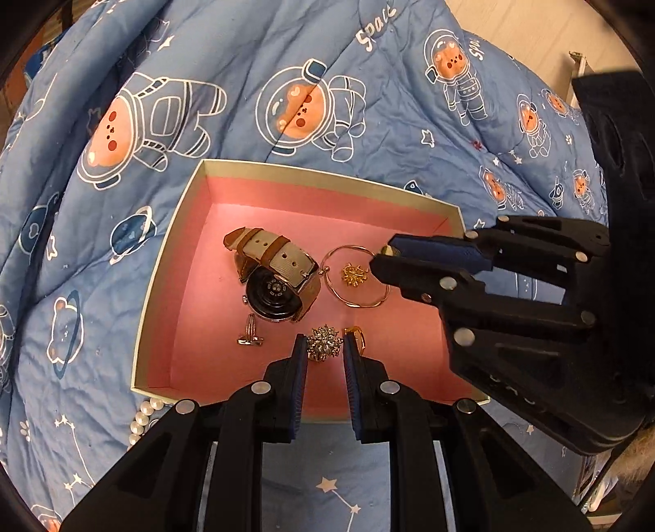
Q: Which one is closer to the lens, pixel <499, 345> or pixel <278, 292>, in this image?
A: Pixel <499, 345>
Q: Which one is closer to the lens, the sparkly brooch at <324, 343> or pixel <311, 183>, in this image?
A: The sparkly brooch at <324, 343>
Q: Distance of pixel <204, 97> from camera < 6.4 cm?
A: No
Q: Distance of pixel <252, 73> from the lens?
A: ~12.8 cm
Q: Distance of pixel <276, 66> from the lens?
A: ~13.1 cm
